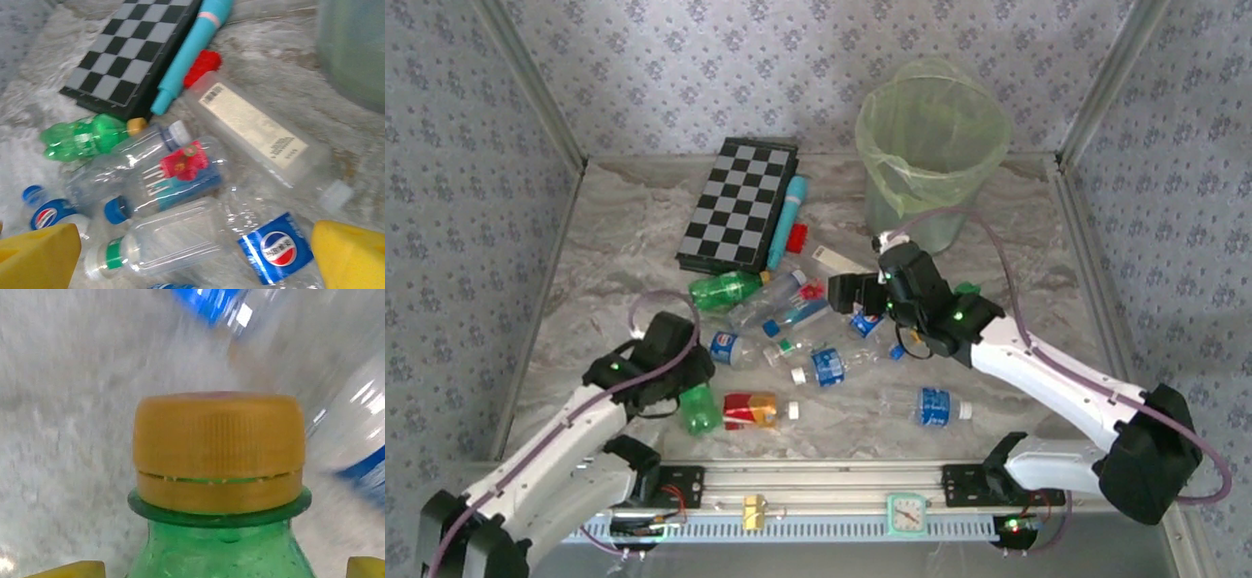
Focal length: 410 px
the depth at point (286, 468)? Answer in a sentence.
In camera coordinates, point (286, 468) has a depth of 69 millimeters.
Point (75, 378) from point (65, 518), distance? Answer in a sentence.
A straight line from point (75, 378) to point (65, 518) would be 48 millimeters long.
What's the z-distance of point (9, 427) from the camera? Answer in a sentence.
The z-distance from the camera to point (9, 427) is 137 millimeters.
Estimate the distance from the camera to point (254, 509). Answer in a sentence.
The camera's distance to point (254, 509) comes out to 68 millimeters.
